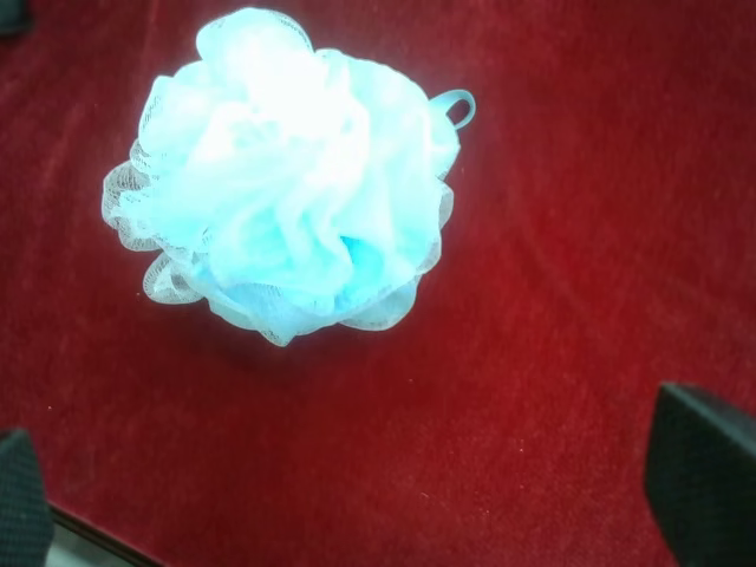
For the pale blue bath puff, the width is 13.6 cm.
The camera is separated from the pale blue bath puff by 26.8 cm.
